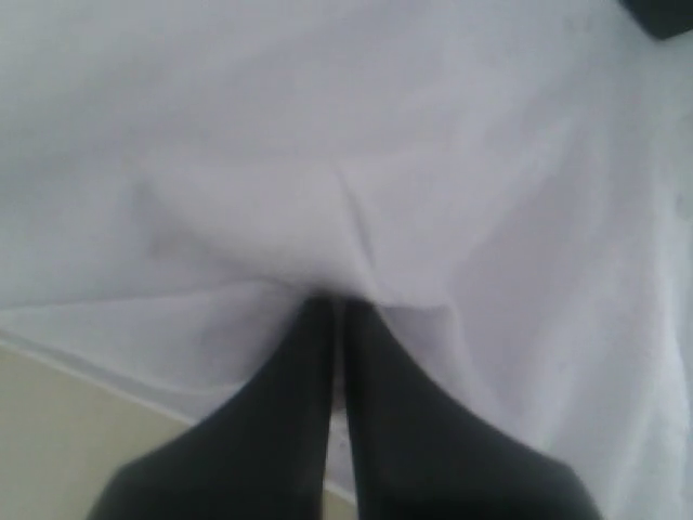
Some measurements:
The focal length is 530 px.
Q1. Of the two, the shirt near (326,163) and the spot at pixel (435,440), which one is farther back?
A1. the shirt near (326,163)

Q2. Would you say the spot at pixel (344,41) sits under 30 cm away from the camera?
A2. yep

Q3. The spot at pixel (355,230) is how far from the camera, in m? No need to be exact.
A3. 0.14 m

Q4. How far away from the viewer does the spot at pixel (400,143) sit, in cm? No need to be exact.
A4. 14 cm

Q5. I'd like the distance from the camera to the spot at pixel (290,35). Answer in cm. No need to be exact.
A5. 13 cm

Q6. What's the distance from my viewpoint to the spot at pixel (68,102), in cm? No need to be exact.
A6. 11 cm

